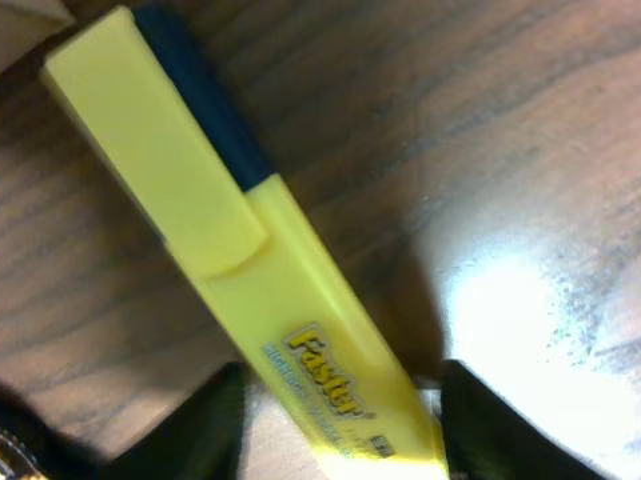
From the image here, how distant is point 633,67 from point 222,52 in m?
0.077

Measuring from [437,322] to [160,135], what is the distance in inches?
2.66

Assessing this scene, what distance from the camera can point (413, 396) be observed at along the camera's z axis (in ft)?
0.282

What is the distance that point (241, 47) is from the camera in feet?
0.266

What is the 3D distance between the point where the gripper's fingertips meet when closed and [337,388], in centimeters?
1.2

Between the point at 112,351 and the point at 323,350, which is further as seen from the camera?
the point at 112,351

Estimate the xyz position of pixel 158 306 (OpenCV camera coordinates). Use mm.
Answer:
(-36, 15, 98)

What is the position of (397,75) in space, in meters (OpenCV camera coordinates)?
(0.015, -0.031, 0.081)

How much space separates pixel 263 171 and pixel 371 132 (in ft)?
0.075

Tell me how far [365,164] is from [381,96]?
0.013 meters

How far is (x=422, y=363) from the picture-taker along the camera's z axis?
9.9 centimetres

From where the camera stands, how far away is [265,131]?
0.280 feet

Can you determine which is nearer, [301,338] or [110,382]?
[301,338]

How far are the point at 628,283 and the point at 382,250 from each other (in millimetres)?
54

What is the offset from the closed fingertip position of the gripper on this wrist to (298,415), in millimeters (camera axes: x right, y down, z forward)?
(-9, 1, -6)

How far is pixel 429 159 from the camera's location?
85 mm

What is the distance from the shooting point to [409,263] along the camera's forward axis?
0.301 ft

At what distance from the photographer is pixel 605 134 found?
0.081 metres

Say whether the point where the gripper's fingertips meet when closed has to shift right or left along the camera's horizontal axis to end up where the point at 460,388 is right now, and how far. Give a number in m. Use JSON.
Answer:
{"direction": "right", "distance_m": 0.021}

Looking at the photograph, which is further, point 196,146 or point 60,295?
point 60,295

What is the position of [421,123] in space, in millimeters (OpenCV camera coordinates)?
(20, -23, 83)

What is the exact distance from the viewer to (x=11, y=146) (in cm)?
8.9

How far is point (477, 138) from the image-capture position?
8.3 cm

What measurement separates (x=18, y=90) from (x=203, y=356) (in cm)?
6.6

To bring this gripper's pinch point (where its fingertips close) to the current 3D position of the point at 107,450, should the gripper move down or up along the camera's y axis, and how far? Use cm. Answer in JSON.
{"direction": "down", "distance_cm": 1.9}
